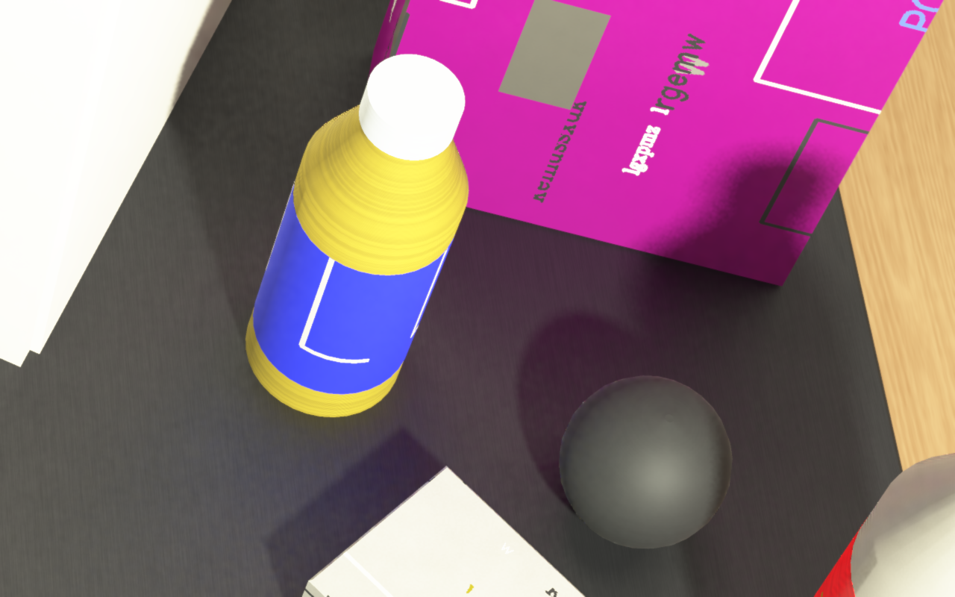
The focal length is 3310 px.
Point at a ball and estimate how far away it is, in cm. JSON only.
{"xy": [645, 462], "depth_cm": 105.9}
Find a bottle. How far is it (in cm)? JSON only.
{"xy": [362, 242], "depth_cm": 101.8}
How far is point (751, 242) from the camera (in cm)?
115.6
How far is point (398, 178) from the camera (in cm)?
100.6
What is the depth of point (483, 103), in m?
1.112
